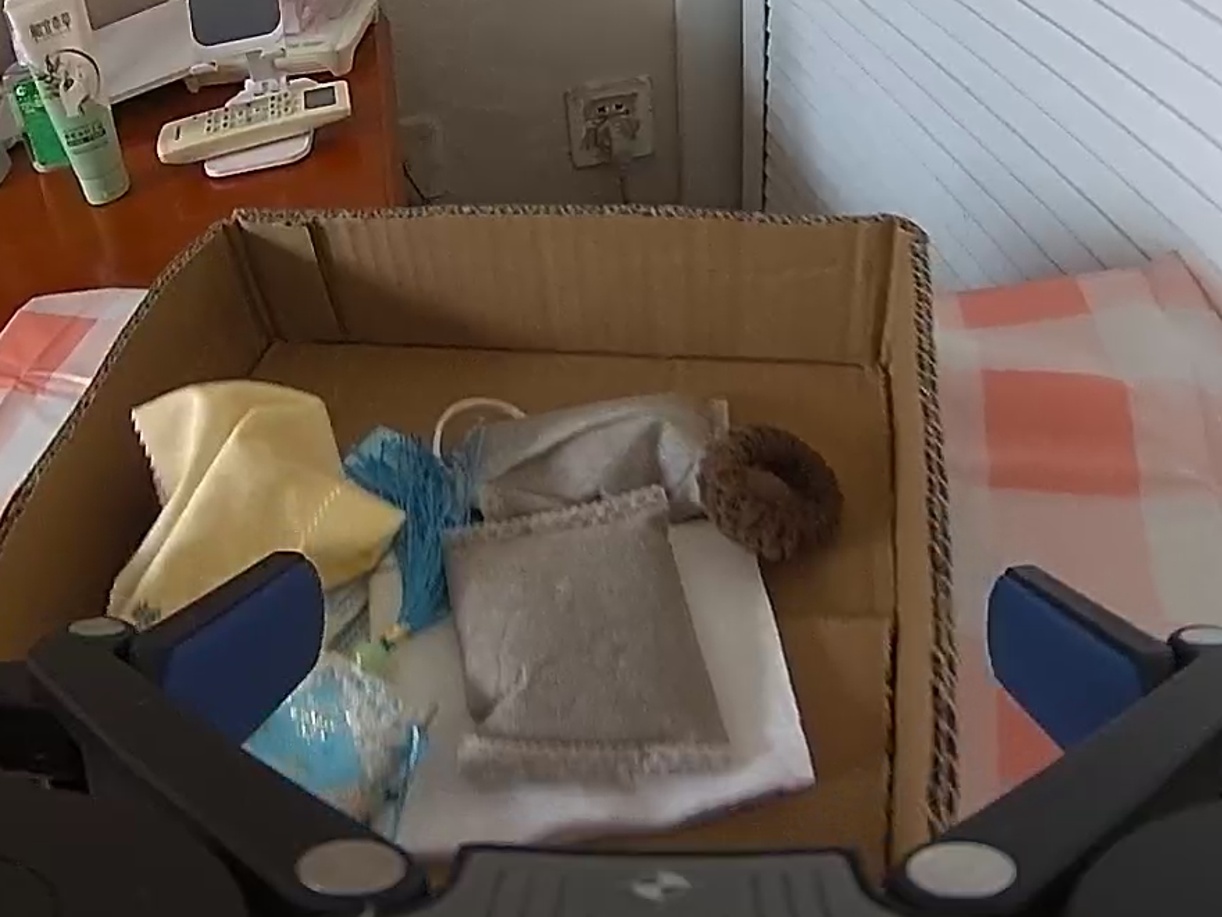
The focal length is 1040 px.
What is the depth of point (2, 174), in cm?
66.1
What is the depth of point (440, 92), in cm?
95.6
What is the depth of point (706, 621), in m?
0.275
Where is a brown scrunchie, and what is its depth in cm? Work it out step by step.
Position in the image: (767, 489)
Endpoints: (738, 429), (800, 552)
Size in the image = √((800 − 738)² + (552 − 429)²) = 138 px
Actual size ≈ 4.0 cm
Depth = focal length × actual size ÷ size in the image = 1040 × 4.0 ÷ 138 = 30.1 cm
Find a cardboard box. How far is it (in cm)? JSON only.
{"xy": [397, 313], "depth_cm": 38.1}
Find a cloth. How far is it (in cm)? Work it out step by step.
Position in the image: (621, 445)
Endpoints: (465, 456), (700, 457)
Size in the image = √((700 − 465)² + (457 − 456)²) = 235 px
Actual size ≈ 7.5 cm
Depth = focal length × actual size ÷ size in the image = 1040 × 7.5 ÷ 235 = 33.2 cm
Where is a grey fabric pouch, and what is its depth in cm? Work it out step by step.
Position in the image: (582, 652)
Endpoints: (465, 676), (693, 625)
Size in the image = √((693 − 465)² + (676 − 625)²) = 234 px
Actual size ≈ 6.1 cm
Depth = focal length × actual size ÷ size in the image = 1040 × 6.1 ÷ 234 = 27.1 cm
